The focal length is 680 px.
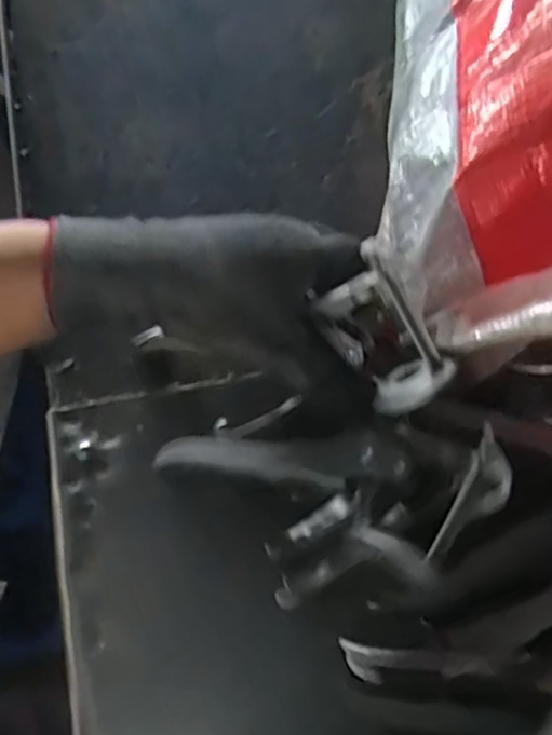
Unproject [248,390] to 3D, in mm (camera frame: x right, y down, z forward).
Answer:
(-15, 13, 369)

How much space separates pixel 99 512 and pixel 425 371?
0.587 ft

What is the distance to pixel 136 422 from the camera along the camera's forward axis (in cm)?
36.4

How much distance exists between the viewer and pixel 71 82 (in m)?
0.467

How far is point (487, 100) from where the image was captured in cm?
31.0

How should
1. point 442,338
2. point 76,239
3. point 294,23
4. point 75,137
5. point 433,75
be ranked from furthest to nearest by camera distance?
point 294,23 → point 75,137 → point 433,75 → point 442,338 → point 76,239

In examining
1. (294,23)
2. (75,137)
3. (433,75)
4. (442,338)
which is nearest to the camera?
(442,338)

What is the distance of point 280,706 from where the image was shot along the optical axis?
1.003 ft

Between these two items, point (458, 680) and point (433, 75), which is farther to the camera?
point (433, 75)

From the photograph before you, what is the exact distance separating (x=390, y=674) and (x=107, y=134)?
1.195 feet

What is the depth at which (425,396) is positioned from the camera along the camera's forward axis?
0.943 feet

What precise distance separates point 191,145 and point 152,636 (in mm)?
299

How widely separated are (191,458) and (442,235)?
0.159m

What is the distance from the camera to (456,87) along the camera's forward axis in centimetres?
32.9

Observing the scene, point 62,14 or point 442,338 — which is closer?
point 442,338

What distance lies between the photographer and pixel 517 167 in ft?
0.947

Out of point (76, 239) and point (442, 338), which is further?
point (442, 338)

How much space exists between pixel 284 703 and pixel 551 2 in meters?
0.332

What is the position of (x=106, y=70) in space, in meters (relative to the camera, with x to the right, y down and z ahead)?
(-0.116, -0.204, 0.470)

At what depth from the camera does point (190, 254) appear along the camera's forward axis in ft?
0.897

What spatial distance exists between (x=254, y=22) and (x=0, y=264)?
325 millimetres

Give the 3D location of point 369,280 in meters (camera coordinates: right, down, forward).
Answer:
(0.040, -0.037, 0.288)

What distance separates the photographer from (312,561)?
1.065ft
